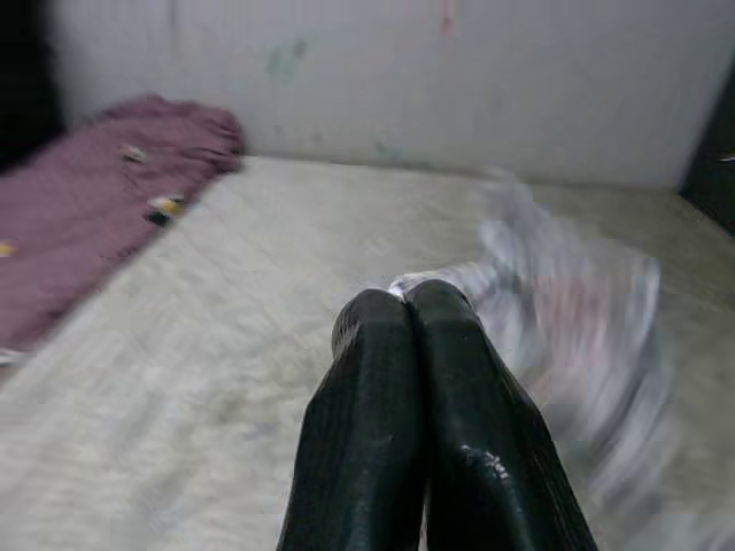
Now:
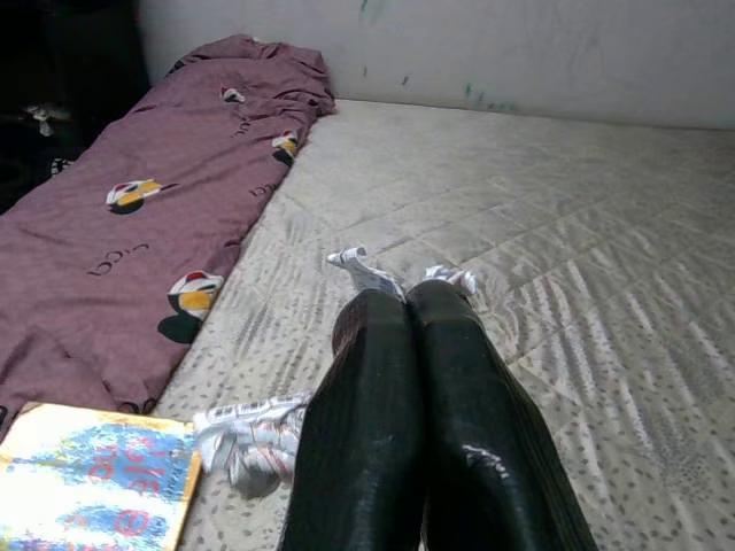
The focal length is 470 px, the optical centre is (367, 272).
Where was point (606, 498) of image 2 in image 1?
out of view
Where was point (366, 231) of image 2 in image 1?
[211, 299]
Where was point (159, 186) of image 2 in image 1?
[6, 249]
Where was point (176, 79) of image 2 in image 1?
[74, 137]
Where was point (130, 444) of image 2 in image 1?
out of view
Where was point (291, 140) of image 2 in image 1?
[173, 200]
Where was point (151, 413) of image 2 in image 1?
out of view
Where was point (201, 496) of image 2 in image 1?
out of view
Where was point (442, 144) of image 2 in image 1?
[337, 203]
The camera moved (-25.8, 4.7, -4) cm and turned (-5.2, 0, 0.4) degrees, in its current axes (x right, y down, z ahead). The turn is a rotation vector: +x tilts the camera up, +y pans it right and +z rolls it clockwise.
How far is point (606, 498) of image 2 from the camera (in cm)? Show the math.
Match in image 1: out of view, so can't triangulate
Estimated depth ≈ 45.7 cm
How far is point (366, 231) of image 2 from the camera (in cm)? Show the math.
Match in image 1: (211, 299)
Lens distortion: small
Corrected for the turn = (211, 299) rotated by (5.2, 0, -0.4) degrees = (211, 257)
Parallax in x = 211 - 366 = -155 px
Pixels from centre = 211 - 367 = -156 px
Depth = (focal length × move right - pixels from centre × move ahead) / parallax = (470 × (-25.8) - (-156) × (-4)) / (-155) = (-12126 - 624) / (-155) = -12750 / (-155) = 82.3 cm
